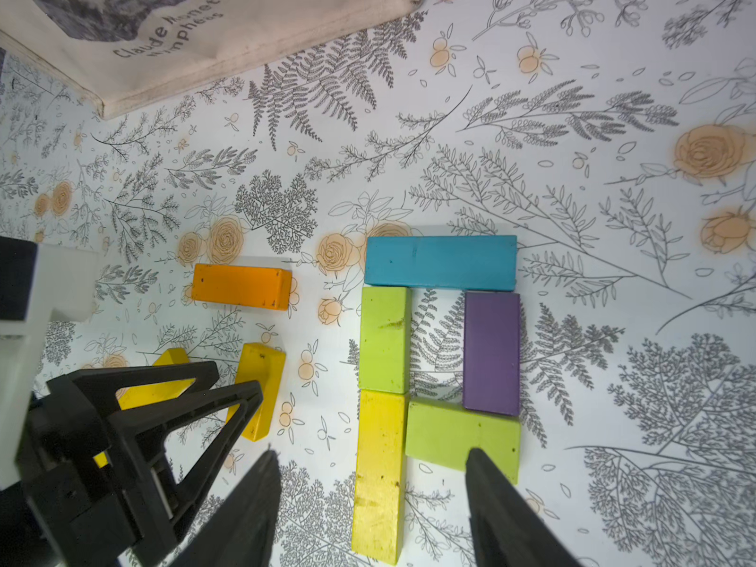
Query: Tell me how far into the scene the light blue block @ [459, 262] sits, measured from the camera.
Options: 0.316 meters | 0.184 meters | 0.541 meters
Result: 0.184 meters
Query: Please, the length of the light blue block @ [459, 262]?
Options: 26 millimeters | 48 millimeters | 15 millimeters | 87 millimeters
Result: 87 millimeters
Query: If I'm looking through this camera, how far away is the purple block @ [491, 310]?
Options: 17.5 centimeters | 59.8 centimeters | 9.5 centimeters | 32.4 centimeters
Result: 17.5 centimeters
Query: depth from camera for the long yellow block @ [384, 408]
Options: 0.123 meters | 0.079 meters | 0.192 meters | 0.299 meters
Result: 0.192 meters
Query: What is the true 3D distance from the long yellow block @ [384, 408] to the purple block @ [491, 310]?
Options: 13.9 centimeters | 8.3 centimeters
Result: 8.3 centimeters
